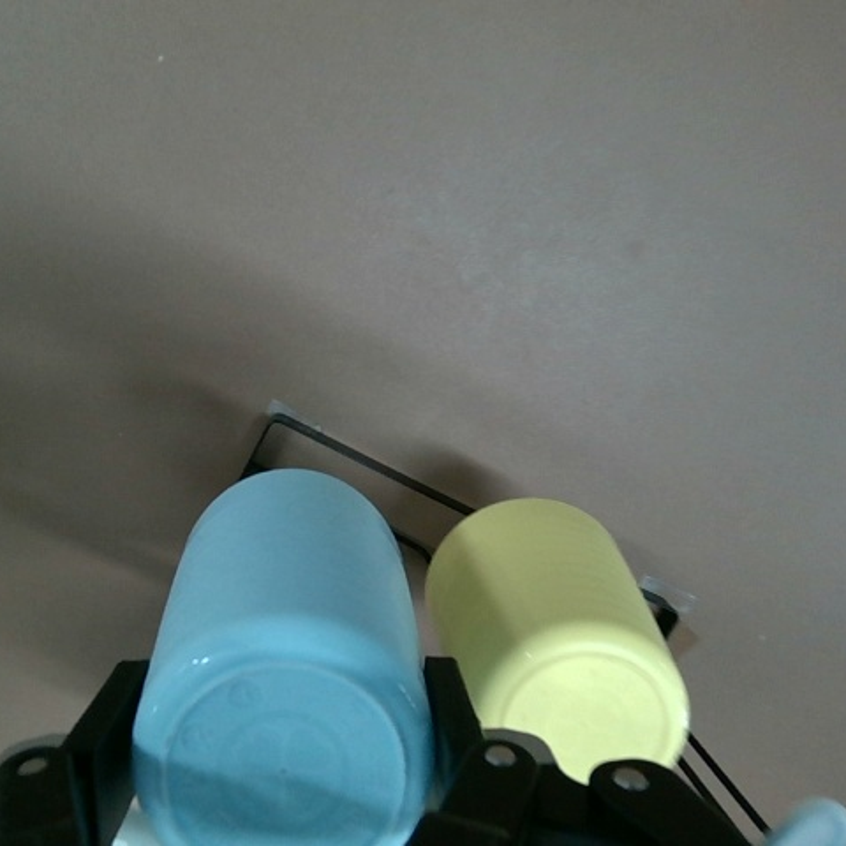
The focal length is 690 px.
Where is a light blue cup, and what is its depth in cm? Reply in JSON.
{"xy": [284, 721], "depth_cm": 11.9}
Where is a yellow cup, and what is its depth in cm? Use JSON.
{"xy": [543, 617], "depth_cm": 20.3}
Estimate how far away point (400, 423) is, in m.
0.329
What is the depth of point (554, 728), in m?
0.199
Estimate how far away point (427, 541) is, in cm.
34.3
